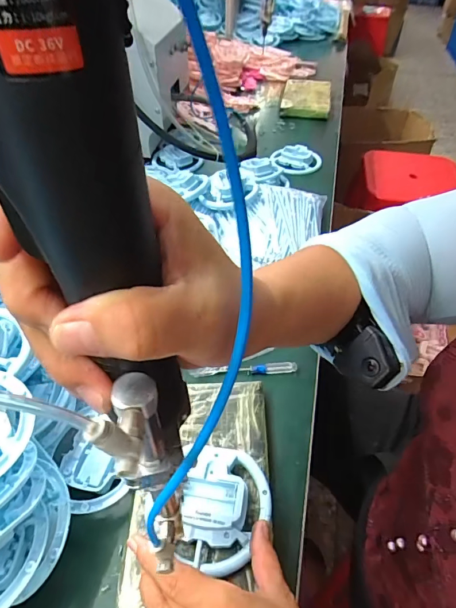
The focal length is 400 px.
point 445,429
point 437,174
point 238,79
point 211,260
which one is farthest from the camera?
point 437,174

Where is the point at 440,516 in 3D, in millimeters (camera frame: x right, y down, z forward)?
(123, 124, 230)

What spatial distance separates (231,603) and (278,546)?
109 mm

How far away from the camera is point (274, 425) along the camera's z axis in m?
0.409

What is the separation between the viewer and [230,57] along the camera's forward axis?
1115 mm

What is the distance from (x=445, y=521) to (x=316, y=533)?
3.082 feet

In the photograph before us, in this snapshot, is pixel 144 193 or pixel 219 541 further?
pixel 219 541

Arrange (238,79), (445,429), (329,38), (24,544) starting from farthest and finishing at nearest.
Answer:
(329,38)
(238,79)
(24,544)
(445,429)

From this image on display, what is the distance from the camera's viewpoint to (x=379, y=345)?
0.228 meters

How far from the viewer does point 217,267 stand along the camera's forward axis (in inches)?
6.00

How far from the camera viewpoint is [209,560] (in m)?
0.318

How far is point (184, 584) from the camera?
25.1cm

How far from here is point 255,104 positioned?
3.558 ft

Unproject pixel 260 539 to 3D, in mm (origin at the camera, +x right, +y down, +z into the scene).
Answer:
(25, 179, 301)

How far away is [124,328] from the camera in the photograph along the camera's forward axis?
0.383ft

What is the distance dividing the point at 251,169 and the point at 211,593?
2.204 ft

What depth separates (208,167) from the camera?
0.819 m

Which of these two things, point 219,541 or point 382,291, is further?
point 219,541

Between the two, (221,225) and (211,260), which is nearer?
(211,260)

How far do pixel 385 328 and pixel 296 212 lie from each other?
1.405 feet

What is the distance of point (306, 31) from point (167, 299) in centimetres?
181.7

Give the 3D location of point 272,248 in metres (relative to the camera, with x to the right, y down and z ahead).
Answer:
(0.064, -0.080, 0.571)

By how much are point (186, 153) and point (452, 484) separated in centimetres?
73.2
